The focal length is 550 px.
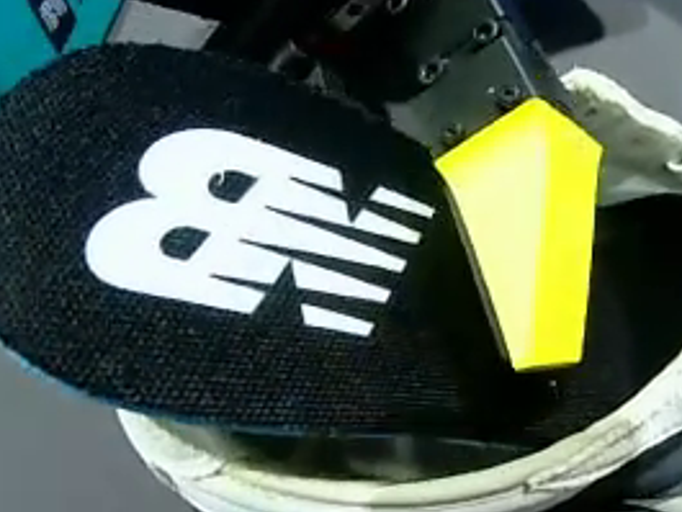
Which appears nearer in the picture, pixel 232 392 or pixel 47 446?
pixel 232 392

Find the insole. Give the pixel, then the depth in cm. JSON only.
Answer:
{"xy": [202, 268], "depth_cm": 5.9}

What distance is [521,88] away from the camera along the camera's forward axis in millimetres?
77

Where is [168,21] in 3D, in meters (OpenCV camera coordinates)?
(-0.148, -0.202, 0.417)

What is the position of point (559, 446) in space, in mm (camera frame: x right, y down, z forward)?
(38, 33, 86)

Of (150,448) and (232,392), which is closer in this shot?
(232,392)

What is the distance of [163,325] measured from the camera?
5.4 cm

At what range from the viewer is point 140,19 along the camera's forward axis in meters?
0.436

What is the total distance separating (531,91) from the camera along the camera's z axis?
76mm

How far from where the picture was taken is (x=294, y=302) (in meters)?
0.065

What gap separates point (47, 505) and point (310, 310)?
0.684 feet

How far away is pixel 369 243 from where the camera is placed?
7.5 cm

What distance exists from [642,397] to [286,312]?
6.0 cm

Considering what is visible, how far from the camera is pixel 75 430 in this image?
0.708ft

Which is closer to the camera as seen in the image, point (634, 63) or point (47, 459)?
point (47, 459)

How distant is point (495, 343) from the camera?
8.2 centimetres

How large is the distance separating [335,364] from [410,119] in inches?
1.83

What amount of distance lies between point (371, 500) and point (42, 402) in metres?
0.201
